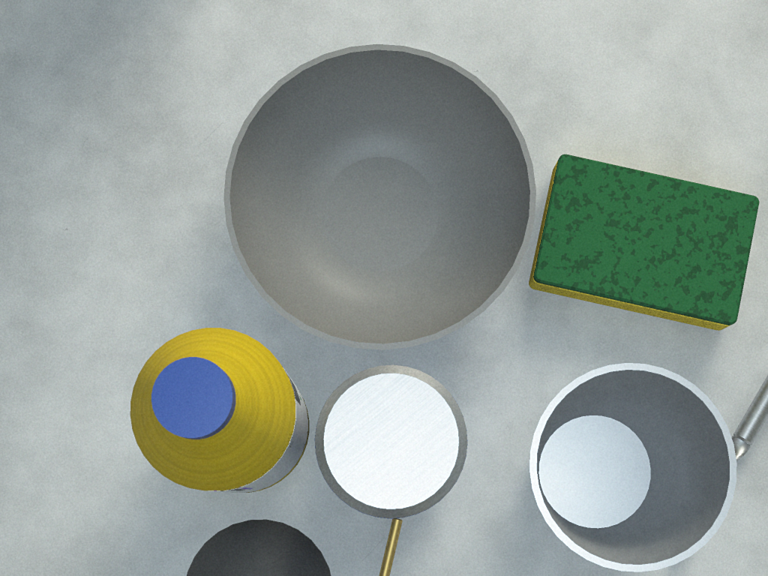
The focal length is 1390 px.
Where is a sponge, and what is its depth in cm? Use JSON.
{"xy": [644, 242], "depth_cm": 70.6}
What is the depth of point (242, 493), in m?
0.714
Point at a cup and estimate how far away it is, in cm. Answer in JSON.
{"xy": [633, 467], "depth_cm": 71.3}
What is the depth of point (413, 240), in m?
0.731
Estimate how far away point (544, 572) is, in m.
0.709
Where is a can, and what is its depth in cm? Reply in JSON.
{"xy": [391, 442], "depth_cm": 59.7}
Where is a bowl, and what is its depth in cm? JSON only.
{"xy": [379, 196], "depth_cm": 73.4}
